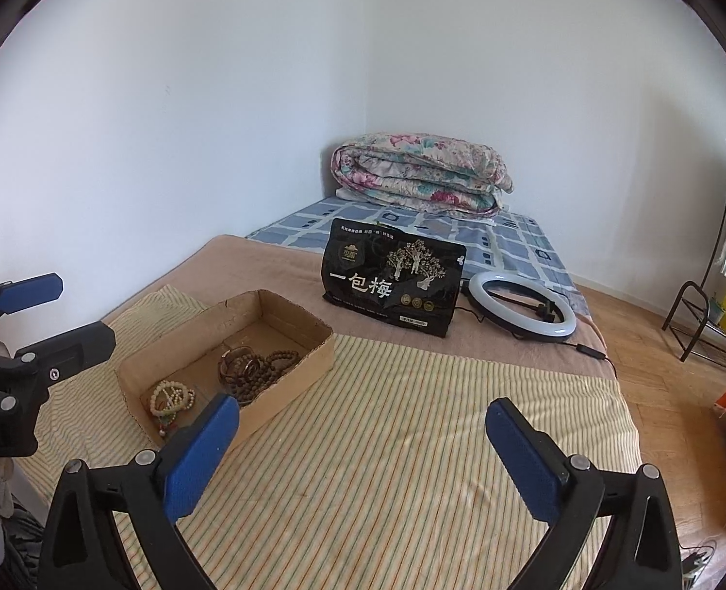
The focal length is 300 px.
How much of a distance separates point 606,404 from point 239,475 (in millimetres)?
530

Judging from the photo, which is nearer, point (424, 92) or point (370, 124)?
point (424, 92)

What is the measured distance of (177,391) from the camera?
0.315 metres

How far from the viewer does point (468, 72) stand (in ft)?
3.885

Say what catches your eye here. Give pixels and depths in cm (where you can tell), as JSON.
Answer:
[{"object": "ring light", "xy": [522, 312]}, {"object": "dark brown bead strand", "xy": [265, 366]}, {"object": "red cord", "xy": [164, 421]}, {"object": "shallow cardboard box", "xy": [298, 360]}, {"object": "black snack bag", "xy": [390, 276], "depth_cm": 49.0}, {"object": "brown bangle", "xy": [235, 360]}]

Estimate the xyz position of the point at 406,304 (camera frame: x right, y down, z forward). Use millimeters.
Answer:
(70, 15, 478)

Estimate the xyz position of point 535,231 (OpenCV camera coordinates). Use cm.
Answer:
(78.4, -29.5, 117.9)

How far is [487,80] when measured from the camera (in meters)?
1.169

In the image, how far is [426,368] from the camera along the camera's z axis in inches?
16.13

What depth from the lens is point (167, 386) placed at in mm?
320

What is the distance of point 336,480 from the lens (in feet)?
0.856

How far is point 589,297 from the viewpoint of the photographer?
1.365 m

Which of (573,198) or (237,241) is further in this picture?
(573,198)

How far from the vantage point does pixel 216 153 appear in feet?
2.133

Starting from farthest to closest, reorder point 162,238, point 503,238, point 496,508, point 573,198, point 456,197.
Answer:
point 573,198
point 456,197
point 503,238
point 162,238
point 496,508

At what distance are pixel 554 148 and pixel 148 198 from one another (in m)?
1.745

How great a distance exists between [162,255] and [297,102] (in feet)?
2.327

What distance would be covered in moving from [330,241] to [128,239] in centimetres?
43.7
